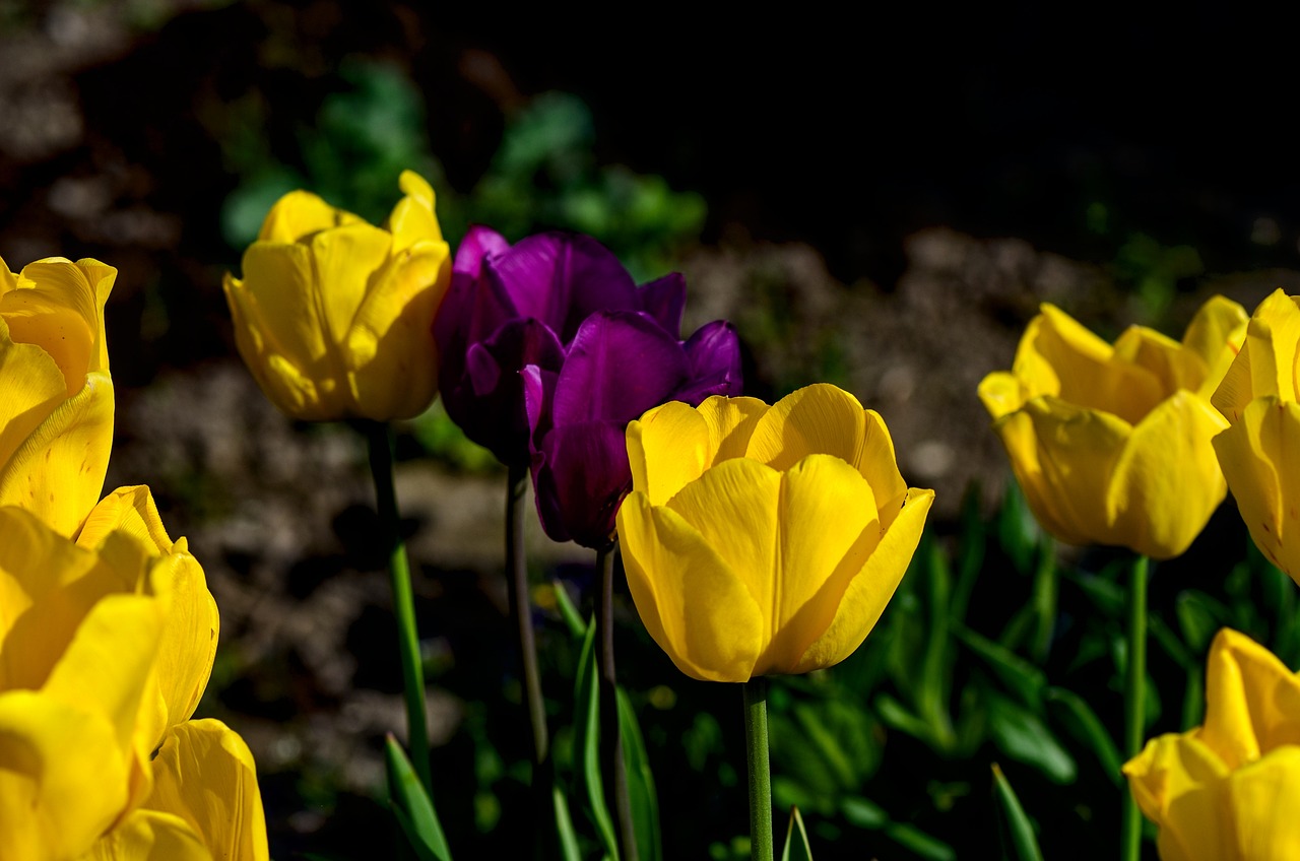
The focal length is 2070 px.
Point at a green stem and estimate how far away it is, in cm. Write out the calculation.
Location: (400, 596)
Edges: (377, 421), (430, 791)
Size in pixels = sqrt((430 - 377)**2 + (791 - 421)**2) = 374 px
Physical size ~ 9.8 cm
Distance from the camera = focal length * physical size / size in pixels = 2070 * 9.8 / 374 = 54.2 cm
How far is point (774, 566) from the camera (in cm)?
42.7
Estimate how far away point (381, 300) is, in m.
0.51
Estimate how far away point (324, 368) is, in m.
0.52
